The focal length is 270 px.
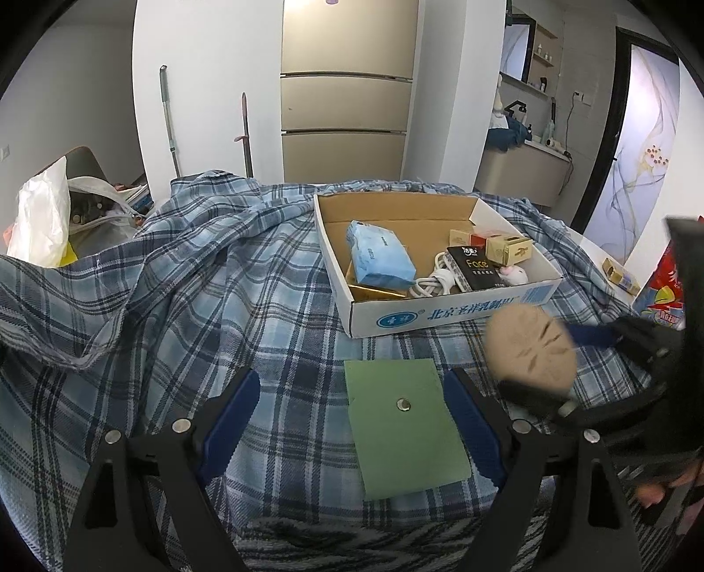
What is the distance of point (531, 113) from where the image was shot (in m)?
1.340

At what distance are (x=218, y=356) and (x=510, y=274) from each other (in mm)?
278

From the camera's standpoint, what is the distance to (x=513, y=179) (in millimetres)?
1289

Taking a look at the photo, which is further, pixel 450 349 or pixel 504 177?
pixel 504 177

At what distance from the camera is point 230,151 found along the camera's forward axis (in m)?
1.302

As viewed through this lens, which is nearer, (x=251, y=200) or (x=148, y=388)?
(x=148, y=388)

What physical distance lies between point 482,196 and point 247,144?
1096 mm

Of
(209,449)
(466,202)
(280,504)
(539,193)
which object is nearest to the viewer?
(209,449)

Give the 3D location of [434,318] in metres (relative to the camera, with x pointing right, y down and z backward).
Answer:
(0.065, 0.017, -0.208)

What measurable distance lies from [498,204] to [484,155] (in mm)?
1190

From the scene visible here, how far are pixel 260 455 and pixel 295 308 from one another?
4.93 inches

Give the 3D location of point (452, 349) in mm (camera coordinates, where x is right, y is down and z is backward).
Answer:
(82, 43, -207)

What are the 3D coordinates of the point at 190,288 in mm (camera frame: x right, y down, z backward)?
(-147, -7, -216)

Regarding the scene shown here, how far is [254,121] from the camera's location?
47.70 inches

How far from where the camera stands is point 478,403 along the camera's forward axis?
0.082 metres

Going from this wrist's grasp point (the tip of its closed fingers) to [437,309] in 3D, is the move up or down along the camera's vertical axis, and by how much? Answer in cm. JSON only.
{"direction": "up", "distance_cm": 2.5}

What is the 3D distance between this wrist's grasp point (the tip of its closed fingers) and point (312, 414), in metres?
0.058

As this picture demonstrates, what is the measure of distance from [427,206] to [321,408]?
29.1 centimetres

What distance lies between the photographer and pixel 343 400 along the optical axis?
17.2cm

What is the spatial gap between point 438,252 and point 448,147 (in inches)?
45.45

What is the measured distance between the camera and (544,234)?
12.95 inches

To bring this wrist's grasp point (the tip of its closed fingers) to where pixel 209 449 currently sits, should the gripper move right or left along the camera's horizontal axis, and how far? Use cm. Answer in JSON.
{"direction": "left", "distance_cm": 4.1}

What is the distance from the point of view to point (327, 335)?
8.26 inches

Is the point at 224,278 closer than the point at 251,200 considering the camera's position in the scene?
Yes

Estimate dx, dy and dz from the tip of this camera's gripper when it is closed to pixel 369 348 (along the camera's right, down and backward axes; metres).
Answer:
(0.014, 0.004, -0.070)

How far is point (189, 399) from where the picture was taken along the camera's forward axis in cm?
15.8

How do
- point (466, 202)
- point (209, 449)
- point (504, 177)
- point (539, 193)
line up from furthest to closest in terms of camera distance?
1. point (539, 193)
2. point (504, 177)
3. point (466, 202)
4. point (209, 449)
